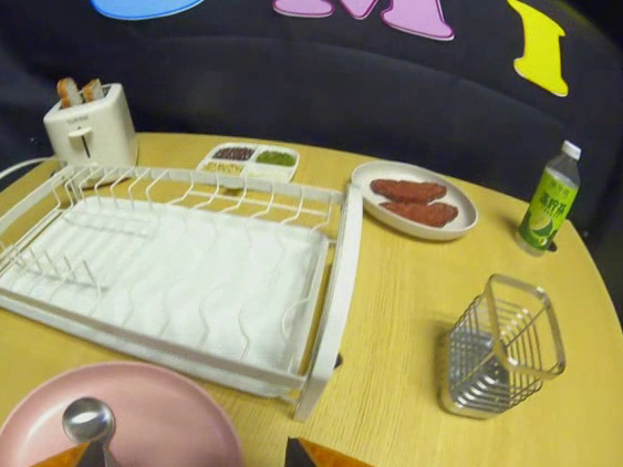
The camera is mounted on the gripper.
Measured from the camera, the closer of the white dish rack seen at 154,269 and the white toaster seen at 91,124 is the white dish rack.
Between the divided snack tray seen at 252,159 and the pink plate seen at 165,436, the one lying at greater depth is the divided snack tray.
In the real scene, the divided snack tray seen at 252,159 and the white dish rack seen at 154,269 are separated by 13 inches, point to point.
